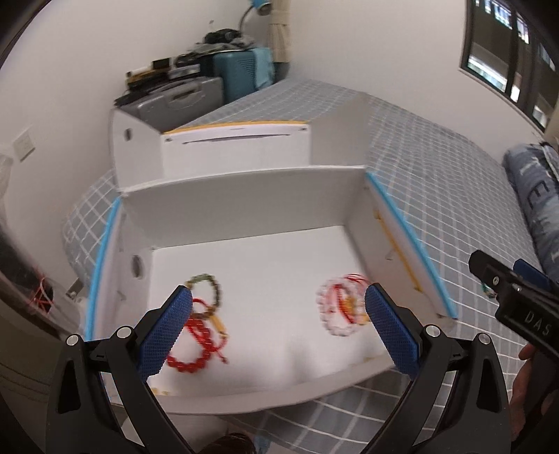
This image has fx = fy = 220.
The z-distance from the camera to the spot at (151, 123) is 59.3 centimetres.
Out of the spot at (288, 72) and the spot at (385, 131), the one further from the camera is the spot at (288, 72).
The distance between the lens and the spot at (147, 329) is 6.7 centimetres.
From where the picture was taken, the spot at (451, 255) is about 33.6 centimetres away.
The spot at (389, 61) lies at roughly 74.6 centimetres from the camera.
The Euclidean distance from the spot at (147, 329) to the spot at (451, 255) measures 49.1 centimetres.
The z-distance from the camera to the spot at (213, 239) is 31.7 centimetres.
